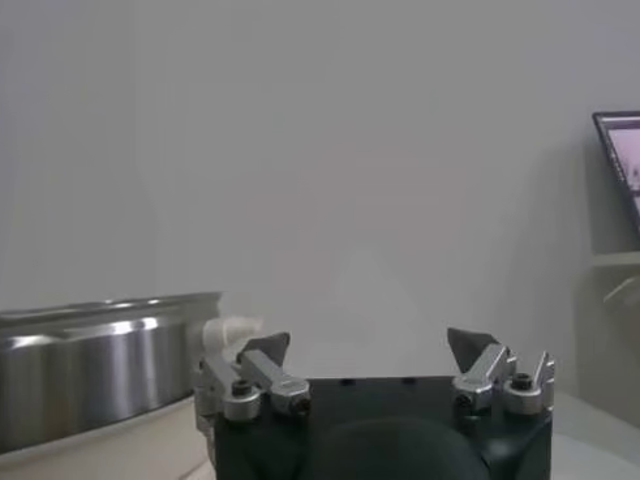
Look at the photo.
When you look at this picture and think about how far things are from the camera, which would you say is nearer, the spot at <230, 326> or the spot at <209, 155>?
The spot at <230, 326>

Looking at this photo, what's the depth of the spot at <180, 418>?
About 31 centimeters

how far the spot at <218, 238> from the spot at <252, 180>
About 11 centimeters

What distance is there between the spot at <230, 326> and the spot at <360, 221>?
About 39 centimeters

Estimate the real-world distance between the spot at <297, 221> and the spot at <209, 155>.
About 18 centimeters

Estimate the camera's range to the spot at <297, 221>.
About 70 centimeters

Is the spot at <218, 238> less than 40 centimeters away from where the picture was taken?
Nope

